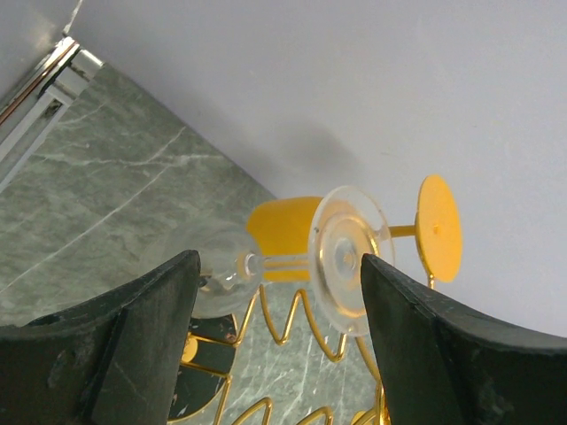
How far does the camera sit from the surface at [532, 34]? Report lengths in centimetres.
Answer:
24.3
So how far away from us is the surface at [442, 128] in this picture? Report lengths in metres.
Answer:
0.341
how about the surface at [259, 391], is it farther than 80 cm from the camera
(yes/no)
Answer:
no
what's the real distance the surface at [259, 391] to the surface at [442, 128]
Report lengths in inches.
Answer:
16.2
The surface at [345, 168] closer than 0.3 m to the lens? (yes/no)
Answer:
no
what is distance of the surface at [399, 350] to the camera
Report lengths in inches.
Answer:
4.2
